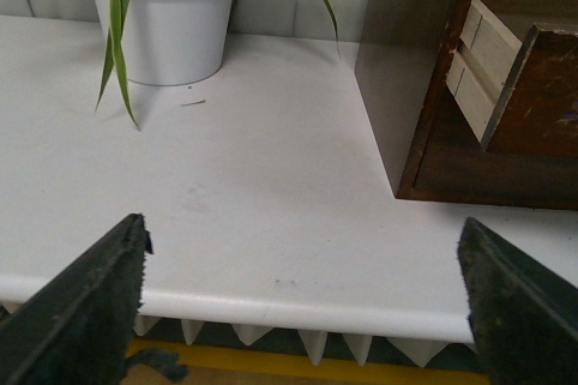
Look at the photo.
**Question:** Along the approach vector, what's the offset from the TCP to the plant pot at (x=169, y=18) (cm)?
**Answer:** 42.3 centimeters.

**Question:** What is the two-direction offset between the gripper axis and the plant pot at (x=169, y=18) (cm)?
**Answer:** 9.7 centimeters to the left / 7.1 centimeters down.

